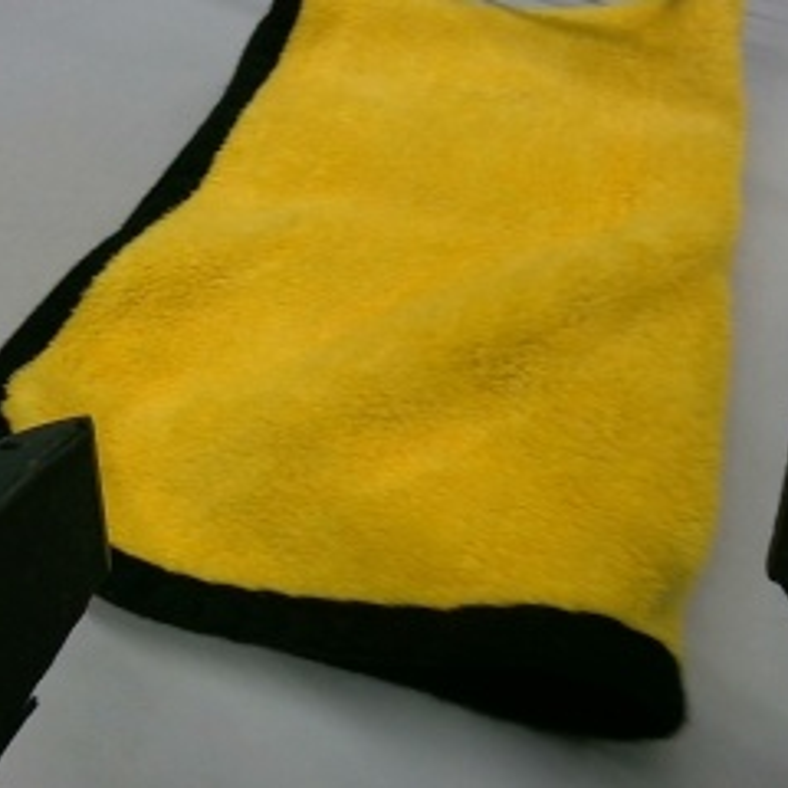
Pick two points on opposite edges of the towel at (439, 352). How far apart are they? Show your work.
True span ≈ 15.9 cm
Endpoints: (23, 323), (724, 372)
Apparent span = √((724 − 23)² + (372 − 323)²) = 703 px
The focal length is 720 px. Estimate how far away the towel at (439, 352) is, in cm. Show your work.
Depth = focal length × true span ÷ apparent span = 720 × 15.9 ÷ 703 = 16.3 cm
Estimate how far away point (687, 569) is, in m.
0.13
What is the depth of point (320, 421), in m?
0.15
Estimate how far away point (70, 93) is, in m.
0.26
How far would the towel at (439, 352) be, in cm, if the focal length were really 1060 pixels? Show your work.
Depth = focal length × true span ÷ apparent span = 1060 × 15.9 ÷ 703 = 24.0 cm
